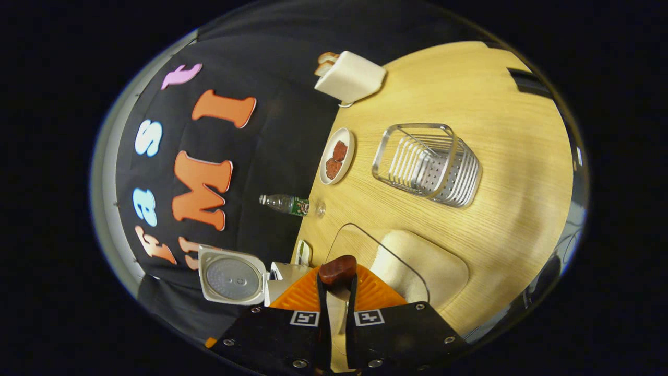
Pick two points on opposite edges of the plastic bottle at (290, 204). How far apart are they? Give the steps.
True size ≈ 21.8 cm
Opposite edges: (259, 199), (324, 211)
Size in pixels = sqrt((324 - 259)^2 + (211 - 199)^2) = 66 px
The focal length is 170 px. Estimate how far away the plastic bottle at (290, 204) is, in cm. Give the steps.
Depth = focal length * true size / size in pixels = 170 * 21.8 / 66 = 56.2 cm
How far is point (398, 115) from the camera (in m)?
0.315
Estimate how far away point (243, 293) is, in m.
0.404
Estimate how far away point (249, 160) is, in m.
0.630
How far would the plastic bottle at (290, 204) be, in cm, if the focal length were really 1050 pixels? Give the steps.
Depth = focal length * true size / size in pixels = 1050 * 21.8 / 66 = 346.8 cm
